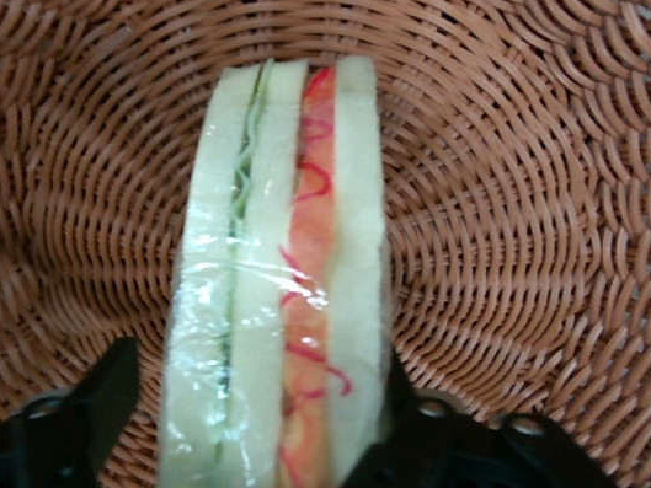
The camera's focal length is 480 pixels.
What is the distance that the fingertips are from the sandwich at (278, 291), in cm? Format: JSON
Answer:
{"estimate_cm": 6.5}
